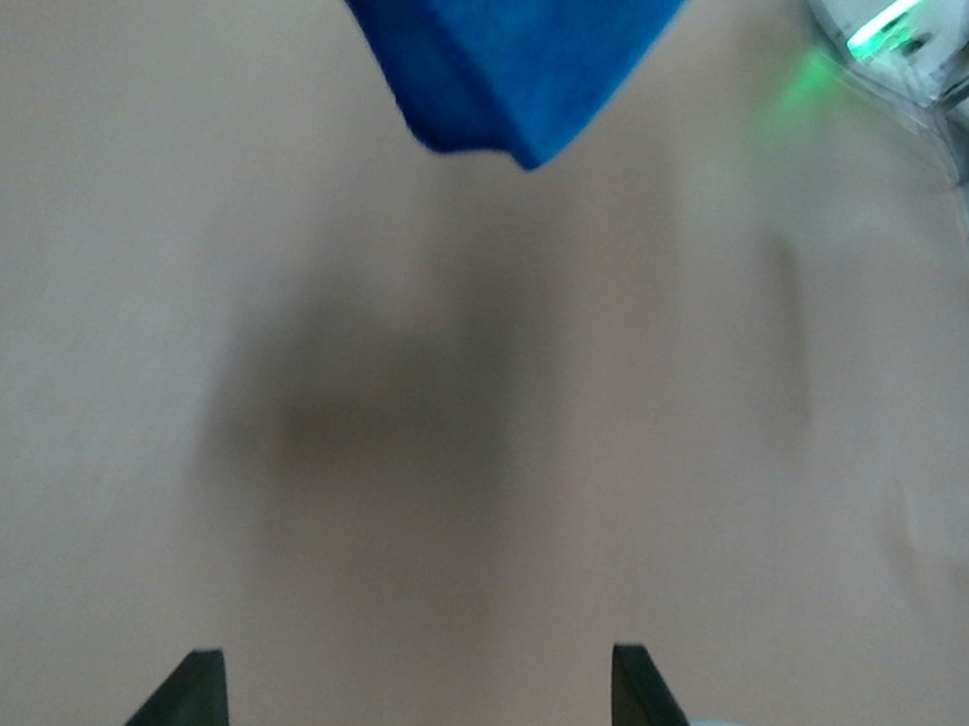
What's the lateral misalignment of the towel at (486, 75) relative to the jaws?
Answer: Right by 1.5 centimeters
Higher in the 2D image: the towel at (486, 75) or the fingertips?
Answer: The towel at (486, 75)
